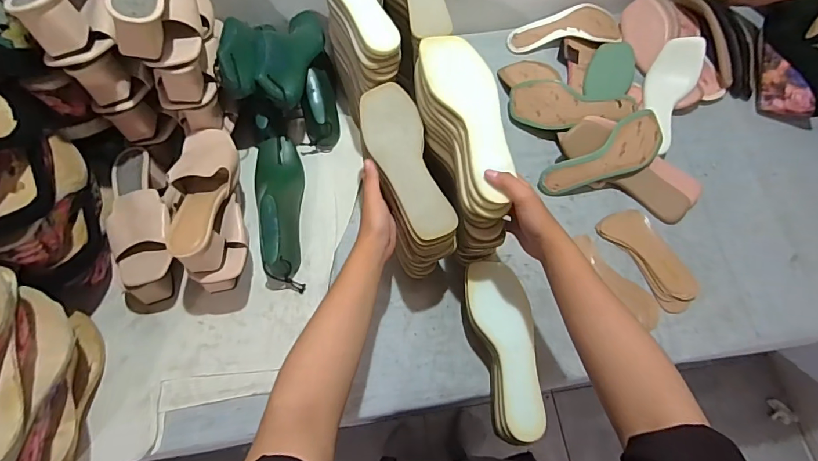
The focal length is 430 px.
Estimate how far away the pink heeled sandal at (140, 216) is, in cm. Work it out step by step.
Opposite edges: (133, 147), (144, 304)
Physical size ≈ 23.7 cm
Size in the image = √((144 − 133)² + (304 − 147)²) = 157 px
Depth = focal length × physical size / size in the image = 430 × 23.7 / 157 = 64.9 cm
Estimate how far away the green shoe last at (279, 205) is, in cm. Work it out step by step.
Opposite edges: (280, 135), (279, 282)
Physical size ≈ 23.5 cm
Size in the image = √((280 − 279)² + (282 − 135)²) = 147 px
Depth = focal length × physical size / size in the image = 430 × 23.5 / 147 = 68.7 cm
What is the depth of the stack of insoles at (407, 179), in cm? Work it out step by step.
Opposite edges: (379, 85), (436, 265)
Physical size ≈ 25.8 cm
Size in the image = √((436 − 379)² + (265 − 85)²) = 189 px
Depth = focal length × physical size / size in the image = 430 × 25.8 / 189 = 58.7 cm
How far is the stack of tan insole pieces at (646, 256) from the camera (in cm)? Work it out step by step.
Opposite edges: (608, 215), (688, 307)
Physical size ≈ 19.9 cm
Size in the image = √((688 − 608)² + (307 − 215)²) = 122 px
Depth = focal length × physical size / size in the image = 430 × 19.9 / 122 = 70.1 cm
